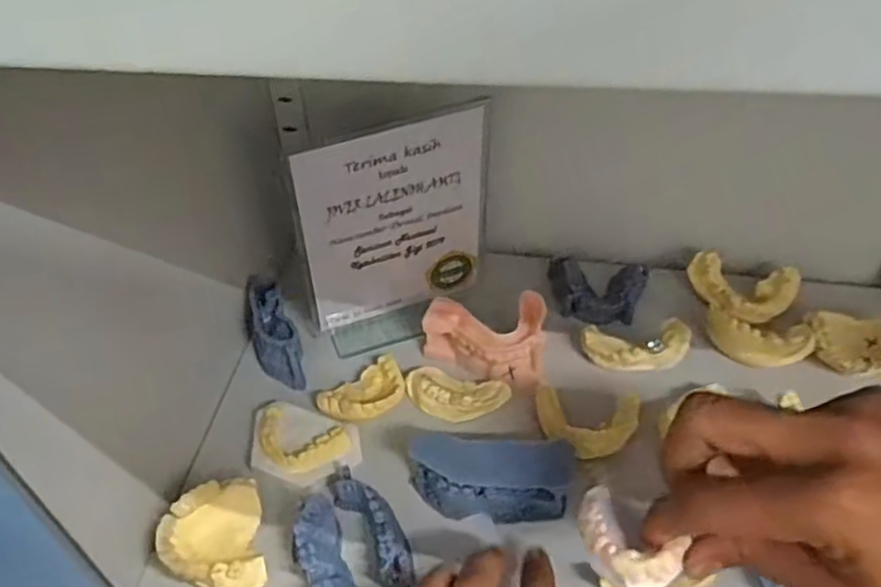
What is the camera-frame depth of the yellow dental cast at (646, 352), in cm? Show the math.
Opposite edges: (581, 349), (692, 340)
True size across the line of sight ≈ 7.8 cm
Size in the image = √((692 - 581)² + (349 - 340)²) = 111 px
Focal length ≈ 690 px
Distance from the camera = focal length · true size / size in the image = 690 · 7.8 / 111 = 48.5 cm
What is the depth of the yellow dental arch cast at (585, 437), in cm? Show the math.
Opposite edges: (535, 413), (638, 425)
True size across the line of sight ≈ 6.8 cm
Size in the image = √((638 - 535)² + (425 - 413)²) = 104 px
Distance from the camera = focal length · true size / size in the image = 690 · 6.8 / 104 = 45.1 cm
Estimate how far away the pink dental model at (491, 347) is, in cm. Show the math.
Opposite edges: (424, 339), (544, 339)
True size across the line of sight ≈ 8.6 cm
Size in the image = 544 - 424 = 120 px
Distance from the camera = focal length · true size / size in the image = 690 · 8.6 / 120 = 49.5 cm
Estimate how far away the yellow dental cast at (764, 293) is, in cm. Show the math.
Opposite edges: (685, 270), (798, 293)
True size across the line of sight ≈ 8.5 cm
Size in the image = √((798 - 685)² + (293 - 270)²) = 115 px
Distance from the camera = focal length · true size / size in the image = 690 · 8.5 / 115 = 51.0 cm
